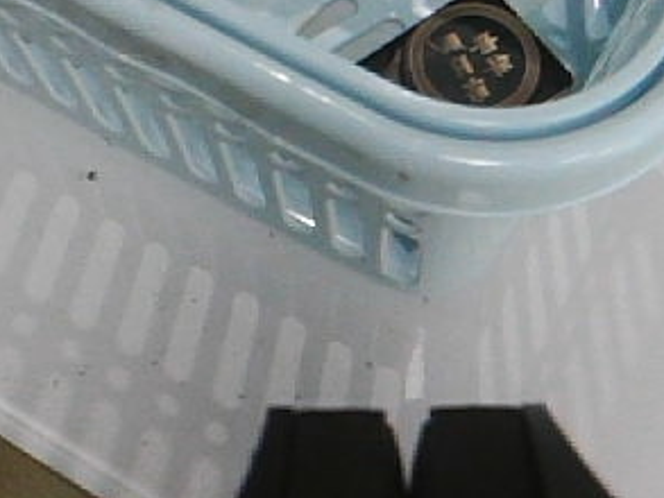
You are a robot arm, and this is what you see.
### If you measured from the camera, would the point at (91, 157) or the point at (125, 71) be closer?
The point at (125, 71).

### what's the real distance the point at (220, 340) to the point at (48, 207)
I need it in millimeters.
~82 millimeters.

### From the camera, how far is the point at (89, 426)? I need it in millimeters.
~391 millimeters.

### how about the point at (517, 390), is it farther than 200 millimeters from the camera
Yes.

### distance camera the point at (125, 390)
I need it in millimeters.
~395 millimeters.

### Camera distance of the point at (220, 340)? I need it in millimeters.
~401 millimeters.

### If I'm looking through this camera, how far away is the point at (48, 207)? I need it in millimeters.
~418 millimeters.

